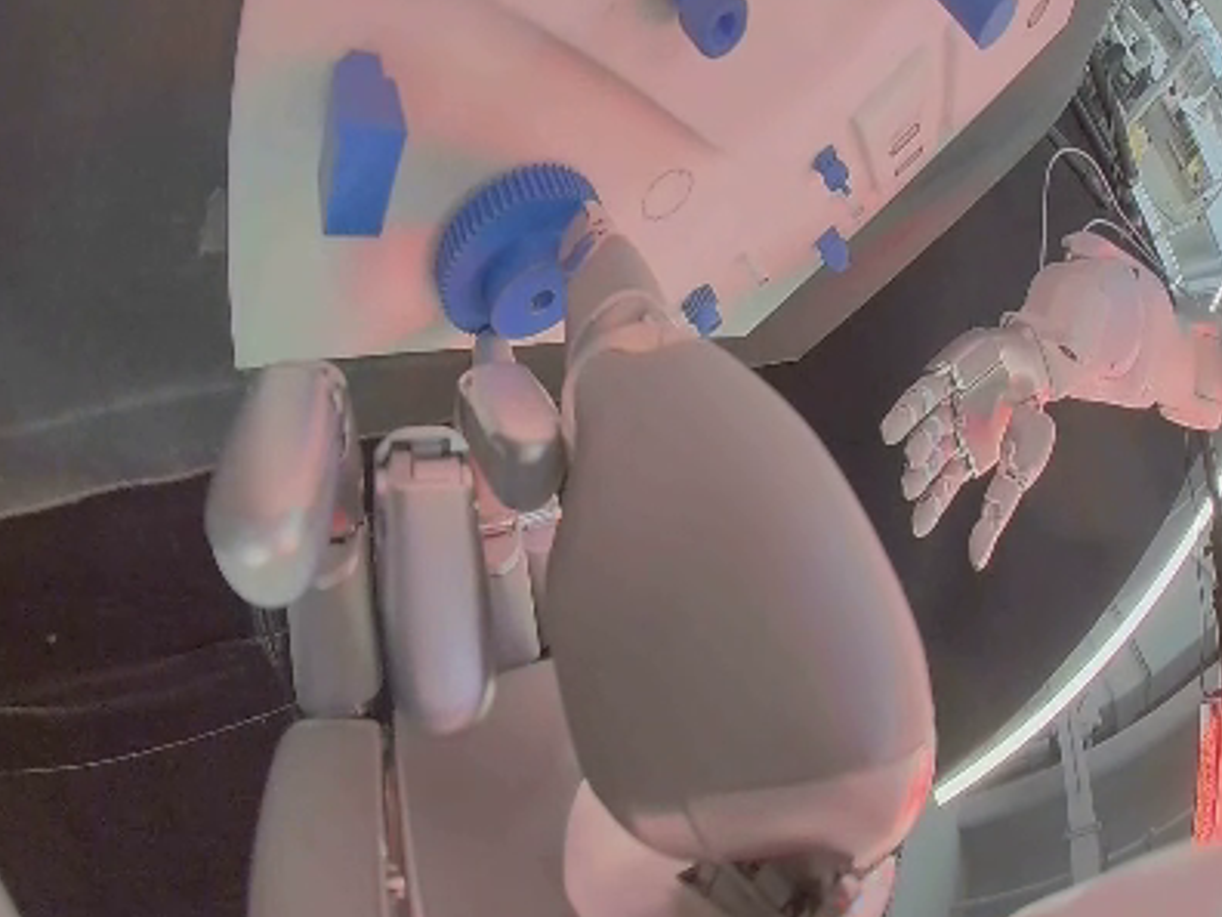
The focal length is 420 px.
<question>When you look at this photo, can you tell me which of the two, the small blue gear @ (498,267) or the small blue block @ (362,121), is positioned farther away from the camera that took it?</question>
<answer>small blue gear</answer>
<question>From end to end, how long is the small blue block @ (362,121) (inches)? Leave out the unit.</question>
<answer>1.2</answer>
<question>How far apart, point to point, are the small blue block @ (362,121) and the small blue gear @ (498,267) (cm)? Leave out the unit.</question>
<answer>6.3</answer>
